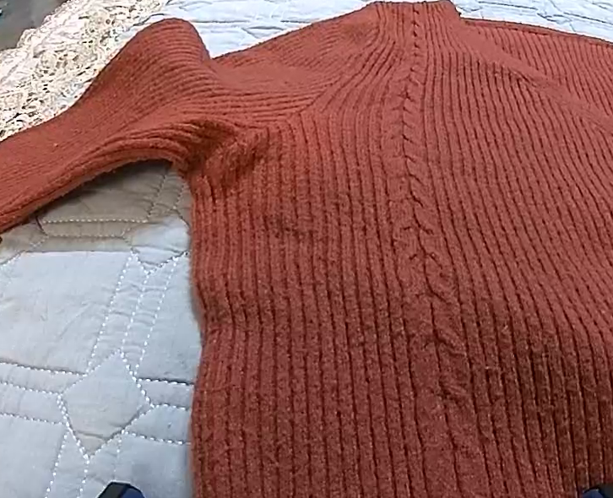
Pixel x=464, y=377 and pixel x=258, y=216 differ in depth, and the closer of them is pixel x=464, y=377.
Pixel x=476, y=150 sits 176 mm from the camera.
Pixel x=270, y=303 lies at roughly 131 mm from the camera.
Of pixel x=547, y=48 and pixel x=173, y=50, the one sitting further away is pixel x=547, y=48.
Looking through the camera, pixel x=218, y=254 is about 147 mm away.
As the crow flies, pixel x=476, y=150 to pixel x=173, y=50 is 124 mm.
